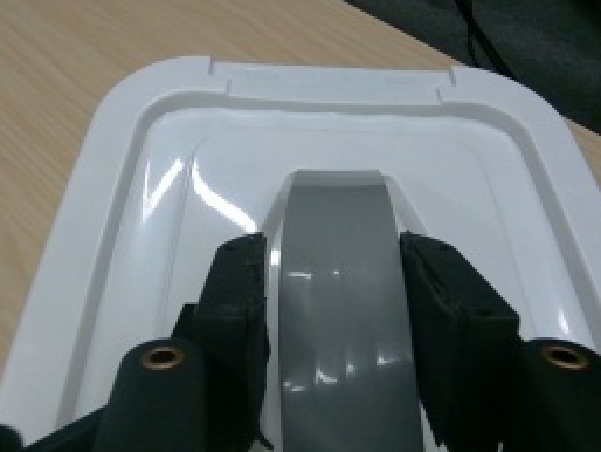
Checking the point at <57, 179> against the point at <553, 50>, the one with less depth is the point at <57, 179>.
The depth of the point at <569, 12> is 1.67 m.
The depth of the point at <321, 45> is 0.42 m.
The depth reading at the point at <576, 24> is 1.63 m.
